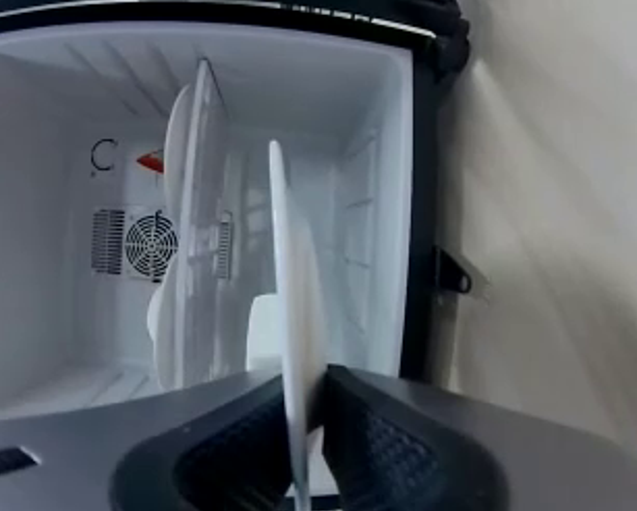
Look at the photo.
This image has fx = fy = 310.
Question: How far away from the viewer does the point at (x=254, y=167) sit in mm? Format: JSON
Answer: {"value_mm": 419}

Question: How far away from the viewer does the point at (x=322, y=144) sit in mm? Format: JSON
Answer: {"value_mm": 424}

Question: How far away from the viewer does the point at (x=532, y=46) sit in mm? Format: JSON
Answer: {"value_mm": 152}

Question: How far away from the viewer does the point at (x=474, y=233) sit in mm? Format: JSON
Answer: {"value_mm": 228}

